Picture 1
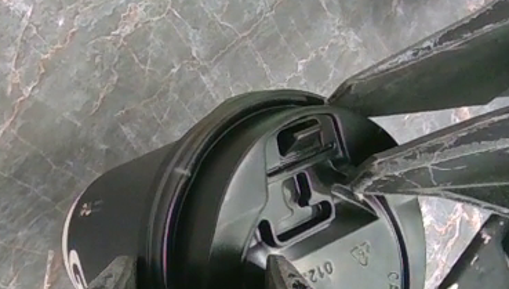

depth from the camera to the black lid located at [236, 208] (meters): 0.14
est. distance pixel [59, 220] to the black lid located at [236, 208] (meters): 0.12
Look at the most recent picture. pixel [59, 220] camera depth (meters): 0.23
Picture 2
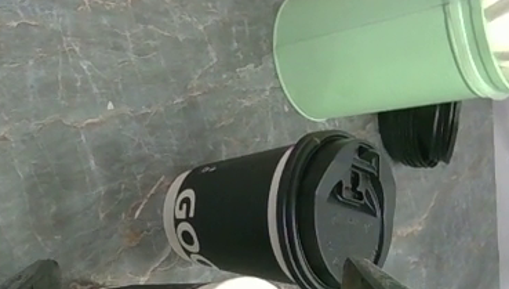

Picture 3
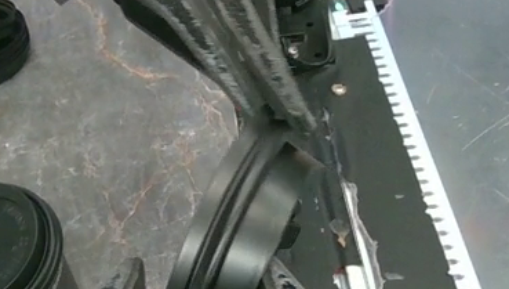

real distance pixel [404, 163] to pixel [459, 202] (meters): 0.05
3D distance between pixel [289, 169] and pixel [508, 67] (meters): 0.42
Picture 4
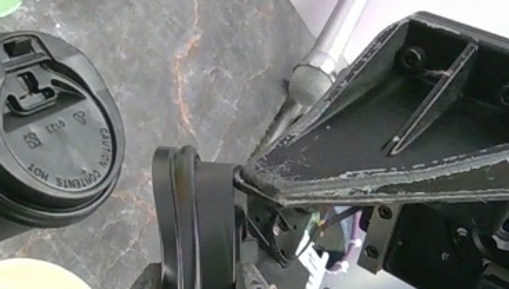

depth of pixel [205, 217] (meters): 0.13
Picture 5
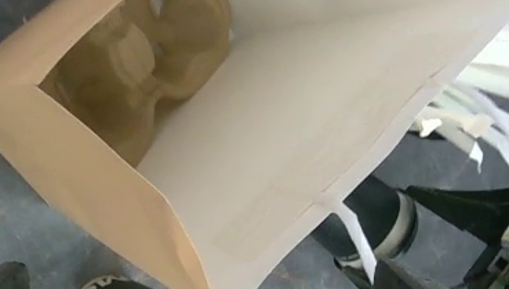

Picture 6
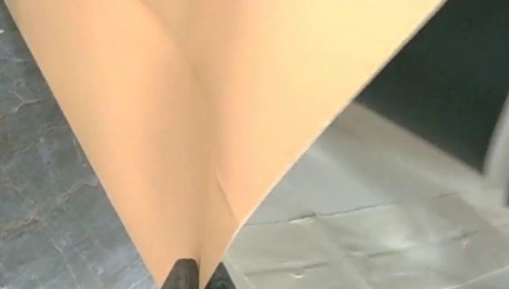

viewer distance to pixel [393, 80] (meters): 0.18
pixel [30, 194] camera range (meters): 0.30
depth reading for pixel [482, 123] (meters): 0.16
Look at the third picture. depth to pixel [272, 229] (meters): 0.13
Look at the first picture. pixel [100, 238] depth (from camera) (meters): 0.17
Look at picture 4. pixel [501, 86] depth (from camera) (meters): 0.18
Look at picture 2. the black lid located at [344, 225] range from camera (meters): 0.31
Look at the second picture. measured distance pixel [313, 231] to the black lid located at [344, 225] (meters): 0.03
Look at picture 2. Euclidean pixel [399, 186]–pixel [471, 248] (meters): 0.20
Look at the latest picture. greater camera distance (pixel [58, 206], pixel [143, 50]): pixel [58, 206]
